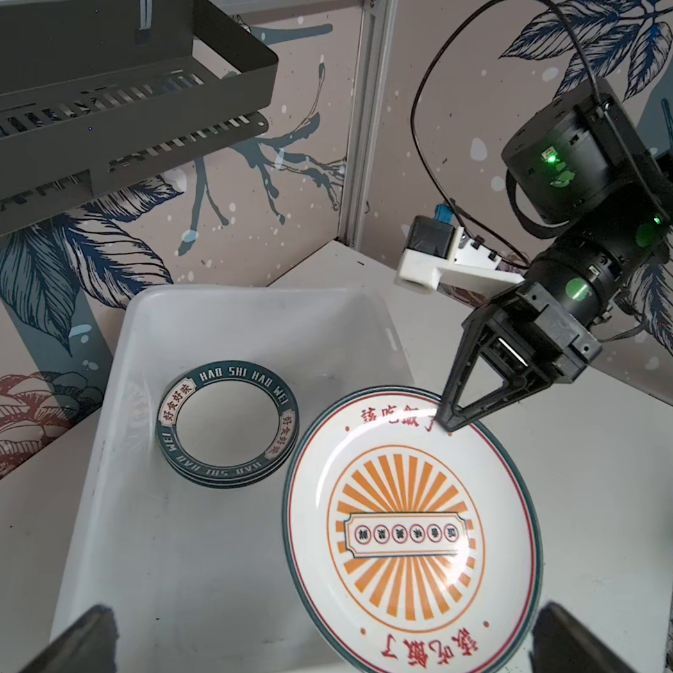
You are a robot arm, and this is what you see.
Q1. Splitting the photo down the middle, which half would be safe to throw away if the part of the white plastic bin near x=178, y=556 is needed, left or right?
A1. Right

Q2. Bucketing x into two bins where bin 0 is the left half, which does the part of the white plastic bin near x=178, y=556 fall in, column 1 or column 0?
A2. Column 0

